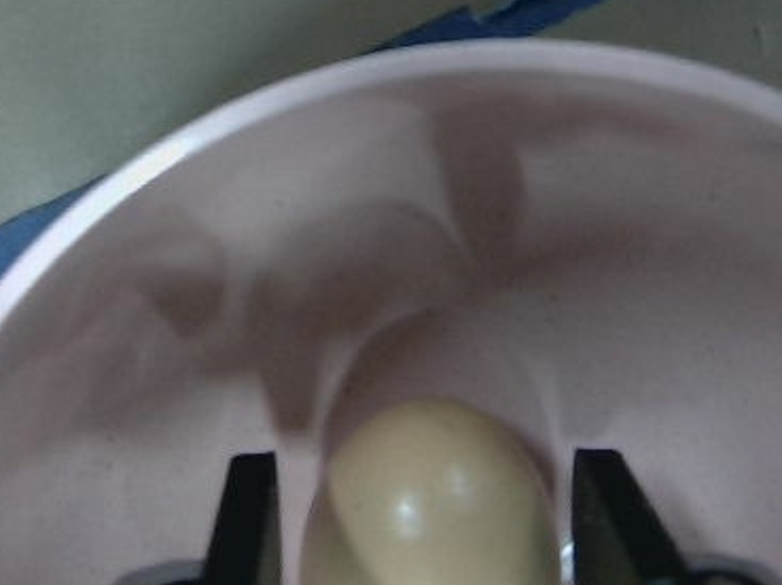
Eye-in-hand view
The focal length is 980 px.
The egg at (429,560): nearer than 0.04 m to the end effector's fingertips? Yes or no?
Yes.
